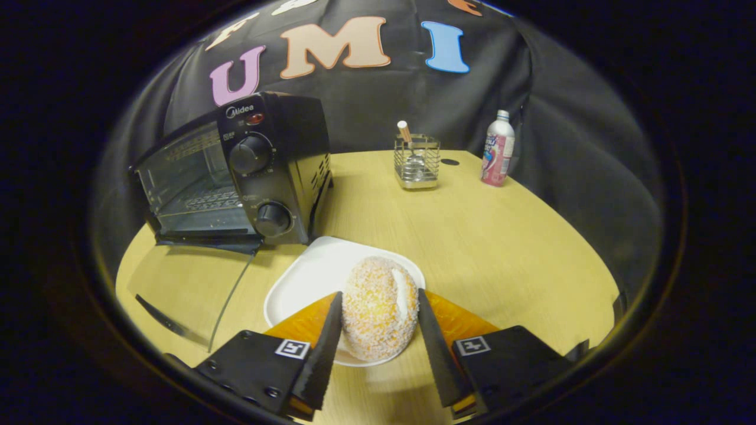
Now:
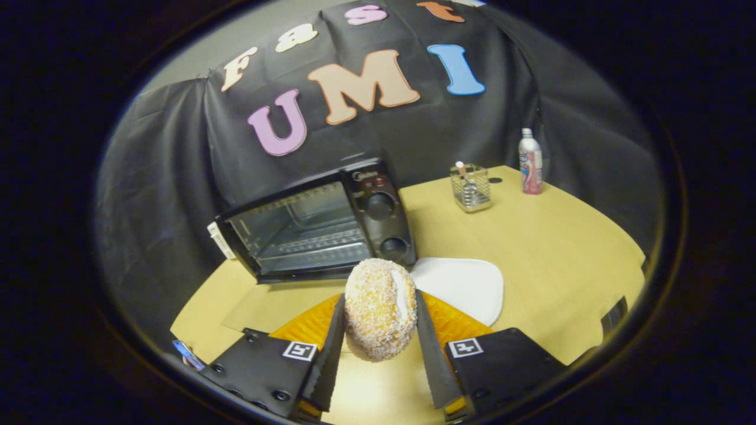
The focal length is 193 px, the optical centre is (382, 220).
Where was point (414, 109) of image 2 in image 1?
[379, 74]
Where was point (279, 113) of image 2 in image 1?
[239, 67]
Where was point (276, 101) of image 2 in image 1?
[241, 56]
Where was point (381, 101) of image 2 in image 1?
[345, 61]
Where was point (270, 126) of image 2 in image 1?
[227, 79]
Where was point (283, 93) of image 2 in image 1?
[251, 49]
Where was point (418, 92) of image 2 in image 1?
[390, 58]
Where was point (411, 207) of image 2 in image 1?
[338, 173]
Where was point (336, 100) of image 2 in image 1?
[298, 56]
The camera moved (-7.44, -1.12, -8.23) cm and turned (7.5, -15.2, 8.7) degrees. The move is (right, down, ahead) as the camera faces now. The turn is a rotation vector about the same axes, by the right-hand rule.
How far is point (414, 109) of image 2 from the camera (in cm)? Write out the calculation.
Match in image 1: (379, 74)
Lens distortion: too large to triangulate
Depth: about 56.5 cm
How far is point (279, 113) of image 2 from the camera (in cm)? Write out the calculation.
Match in image 1: (239, 67)
Lens distortion: too large to triangulate
Depth: about 59.0 cm
